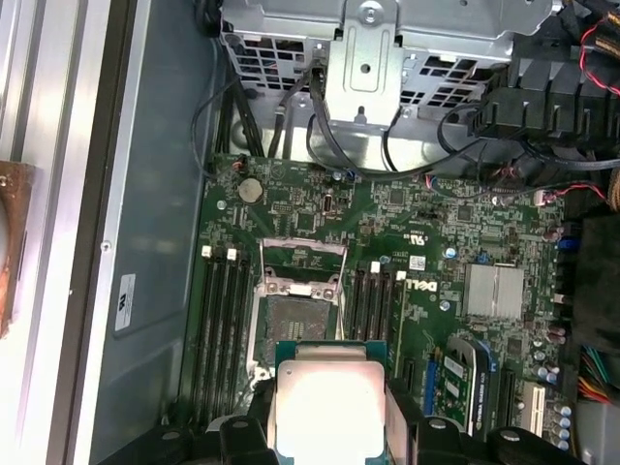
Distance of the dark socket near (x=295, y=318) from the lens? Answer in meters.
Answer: 0.32 m.
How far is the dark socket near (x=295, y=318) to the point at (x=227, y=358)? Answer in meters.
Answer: 0.07 m.
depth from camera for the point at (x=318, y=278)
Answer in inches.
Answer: 13 in.
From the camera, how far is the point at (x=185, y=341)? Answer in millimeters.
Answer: 320 mm.
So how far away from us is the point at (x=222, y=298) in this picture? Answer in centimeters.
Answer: 32 cm.
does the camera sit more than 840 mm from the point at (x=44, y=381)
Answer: Nope.
